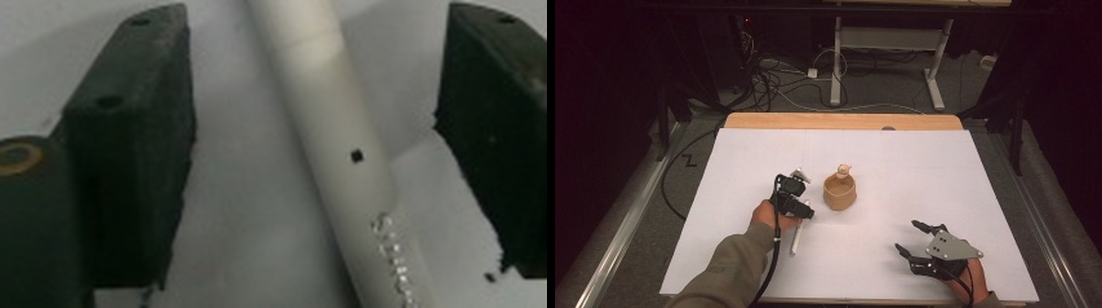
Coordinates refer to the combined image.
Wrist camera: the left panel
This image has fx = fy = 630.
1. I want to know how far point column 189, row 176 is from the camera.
10.5 centimeters
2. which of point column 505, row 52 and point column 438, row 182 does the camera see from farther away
Point column 438, row 182
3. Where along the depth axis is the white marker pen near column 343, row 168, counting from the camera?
10.1 centimeters
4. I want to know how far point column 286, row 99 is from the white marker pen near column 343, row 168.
1.5 centimeters
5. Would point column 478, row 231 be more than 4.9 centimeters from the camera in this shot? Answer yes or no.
Yes
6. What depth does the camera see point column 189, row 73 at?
9.5 centimeters
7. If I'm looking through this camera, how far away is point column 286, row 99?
10.3 centimeters
